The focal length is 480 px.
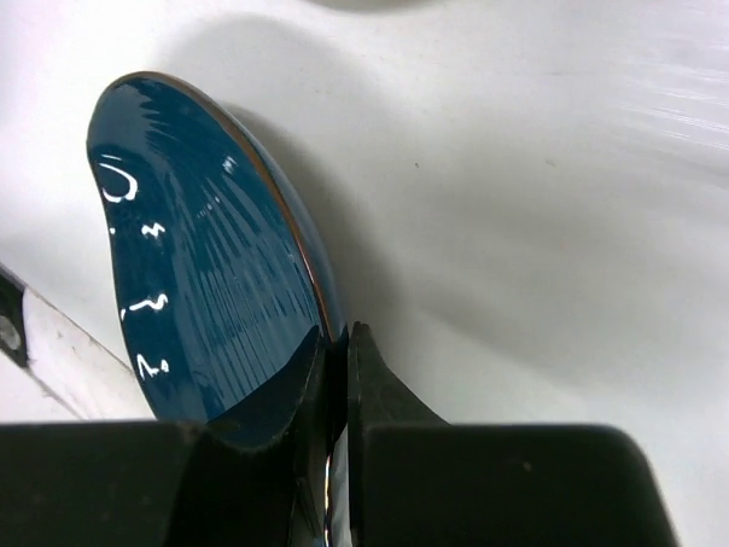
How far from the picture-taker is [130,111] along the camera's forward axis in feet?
0.598

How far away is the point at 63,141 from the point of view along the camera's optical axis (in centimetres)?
27.8

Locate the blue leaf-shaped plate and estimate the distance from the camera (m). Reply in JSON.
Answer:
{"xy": [200, 281], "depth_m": 0.193}

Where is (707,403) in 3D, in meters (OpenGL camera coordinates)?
(0.099, -0.037, -0.136)

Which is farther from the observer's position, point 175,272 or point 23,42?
point 23,42

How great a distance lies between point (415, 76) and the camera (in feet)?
0.505

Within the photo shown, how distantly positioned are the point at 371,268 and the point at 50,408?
364mm

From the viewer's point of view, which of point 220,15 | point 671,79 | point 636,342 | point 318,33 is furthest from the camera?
point 220,15

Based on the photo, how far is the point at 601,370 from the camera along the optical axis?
15.0 cm

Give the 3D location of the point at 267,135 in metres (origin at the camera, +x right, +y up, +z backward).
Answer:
(-0.040, 0.056, -0.194)

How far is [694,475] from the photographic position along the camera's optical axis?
5.67 inches

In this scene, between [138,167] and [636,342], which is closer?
[636,342]

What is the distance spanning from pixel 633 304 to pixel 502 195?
0.050 metres

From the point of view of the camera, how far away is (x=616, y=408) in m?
0.151

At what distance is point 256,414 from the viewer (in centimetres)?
7.9

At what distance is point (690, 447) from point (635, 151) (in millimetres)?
90

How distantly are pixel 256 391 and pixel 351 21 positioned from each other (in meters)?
0.129

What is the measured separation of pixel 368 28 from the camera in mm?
158
